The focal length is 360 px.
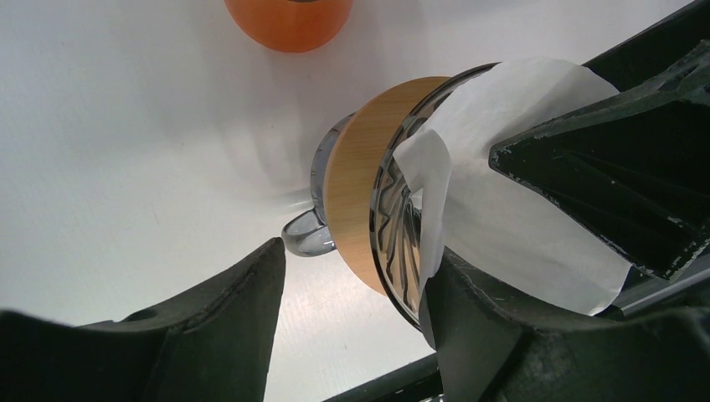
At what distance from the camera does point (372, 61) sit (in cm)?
27.6

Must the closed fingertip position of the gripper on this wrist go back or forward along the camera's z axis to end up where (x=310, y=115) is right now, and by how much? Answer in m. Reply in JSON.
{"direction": "forward", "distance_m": 0.122}

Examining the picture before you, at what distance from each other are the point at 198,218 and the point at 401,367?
21.7 centimetres

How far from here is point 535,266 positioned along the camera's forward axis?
14.7cm

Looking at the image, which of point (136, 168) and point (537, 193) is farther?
point (136, 168)

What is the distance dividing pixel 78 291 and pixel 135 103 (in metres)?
0.138

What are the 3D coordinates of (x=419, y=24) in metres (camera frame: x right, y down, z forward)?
(0.049, -0.139, 0.281)

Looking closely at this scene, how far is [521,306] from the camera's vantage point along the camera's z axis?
78 millimetres

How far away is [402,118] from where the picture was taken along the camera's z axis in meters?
0.178

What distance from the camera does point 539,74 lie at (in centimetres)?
12.3

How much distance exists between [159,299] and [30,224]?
0.312 ft

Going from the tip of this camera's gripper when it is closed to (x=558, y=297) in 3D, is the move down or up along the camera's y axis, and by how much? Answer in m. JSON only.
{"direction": "down", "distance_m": 0.020}

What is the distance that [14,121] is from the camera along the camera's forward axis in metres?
0.226

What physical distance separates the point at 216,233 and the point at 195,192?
3.4 centimetres

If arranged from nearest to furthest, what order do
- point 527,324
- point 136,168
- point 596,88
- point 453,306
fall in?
point 527,324, point 453,306, point 596,88, point 136,168

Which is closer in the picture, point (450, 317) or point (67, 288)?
point (450, 317)

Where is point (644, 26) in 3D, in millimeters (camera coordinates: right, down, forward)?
(266, -163, 330)

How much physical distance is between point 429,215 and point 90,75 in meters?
0.248

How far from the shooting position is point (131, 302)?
26.0cm

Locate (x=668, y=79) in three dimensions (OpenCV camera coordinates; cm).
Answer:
(8.6, -3.4, 9.8)

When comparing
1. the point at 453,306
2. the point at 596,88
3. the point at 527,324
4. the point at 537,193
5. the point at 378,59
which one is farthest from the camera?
the point at 378,59

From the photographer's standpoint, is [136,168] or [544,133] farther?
[136,168]

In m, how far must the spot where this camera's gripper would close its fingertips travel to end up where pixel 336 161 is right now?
0.045

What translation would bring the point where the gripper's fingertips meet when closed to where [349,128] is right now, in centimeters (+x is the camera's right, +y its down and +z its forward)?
(-0.2, -5.3, 2.3)

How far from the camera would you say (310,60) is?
0.265 m

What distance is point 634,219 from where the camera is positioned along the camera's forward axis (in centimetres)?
12.4

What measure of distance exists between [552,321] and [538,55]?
0.312m
